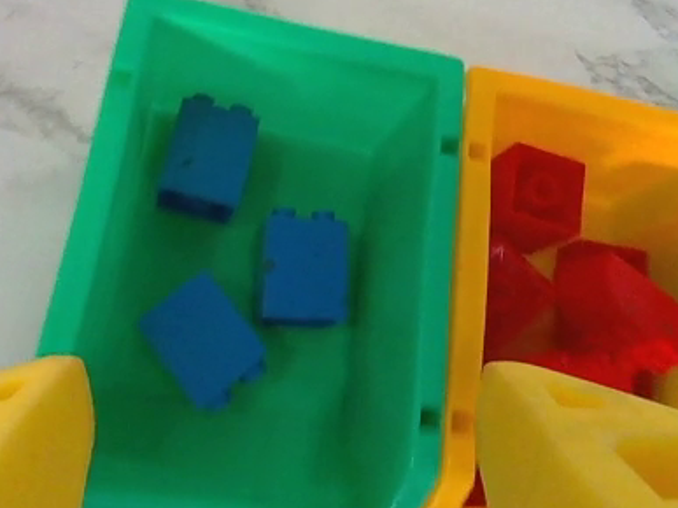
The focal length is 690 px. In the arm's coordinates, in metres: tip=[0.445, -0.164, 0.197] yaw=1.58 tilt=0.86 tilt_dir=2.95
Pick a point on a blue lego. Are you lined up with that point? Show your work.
Blue lego: at (305, 288)
Where the gripper would land, going straight down: (191, 401)
Gap right in the image ≈ 0.040 m
Gap up in the image ≈ 0.040 m
Image right, in the arm's axes = (cos(yaw), sin(yaw)) = (cos(1.58), sin(1.58)) = (-0.009, 1.000)
Image up, in the arm's axes = (-sin(yaw), cos(yaw)) = (-1.000, -0.009)
Move = gap right · image right + gap up · image up = 0.040 · (-0.009, 1.000) + 0.040 · (-1.000, -0.009) = (-0.040, 0.040) m
New position = tip + move = (0.445, -0.164) + (-0.040, 0.040) = (0.405, -0.124) m
Length of the move = √((-0.040)² + 0.040²) = 0.057 m
Lined up (within 0.02 m)? 0.057 ≥ 0.02, so no
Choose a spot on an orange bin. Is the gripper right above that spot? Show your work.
Orange bin: at (675, 179)
Where the gripper would land, going straight down: (191, 401)
Gap right in the image ≈ 0.193 m
Gap up in the image ≈ 0.088 m
Image right, in the arm's axes = (cos(yaw), sin(yaw)) = (cos(1.58), sin(1.58)) = (-0.009, 1.000)
Image up, in the arm's axes = (-sin(yaw), cos(yaw)) = (-1.000, -0.009)
Move = gap right · image right + gap up · image up = 0.193 · (-0.009, 1.000) + 0.088 · (-1.000, -0.009) = (-0.090, 0.192) m
New position = tip + move = (0.445, -0.164) + (-0.090, 0.192) = (0.355, 0.028) m
Length of the move = √((-0.090)² + 0.192²) = 0.212 m
Lined up (within 0.02 m)? 0.212 ≥ 0.02, so no
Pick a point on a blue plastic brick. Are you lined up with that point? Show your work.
Blue plastic brick: at (207, 345)
Where the gripper would land, going straight down: (191, 401)
Gap right in the image ≈ 0.005 m
Gap up in the image ≈ 0.018 m
Image right, in the arm's axes = (cos(yaw), sin(yaw)) = (cos(1.58), sin(1.58)) = (-0.009, 1.000)
Image up, in the arm's axes = (-sin(yaw), cos(yaw)) = (-1.000, -0.009)
Move = gap right · image right + gap up · image up = 0.005 · (-0.009, 1.000) + 0.018 · (-1.000, -0.009) = (-0.018, 0.005) m
New position = tip + move = (0.445, -0.164) + (-0.018, 0.005) = (0.427, -0.159) m
Length of the move = √((-0.018)² + 0.005²) = 0.019 m
Lined up (within 0.02 m)? 0.019 < 0.02, so yes
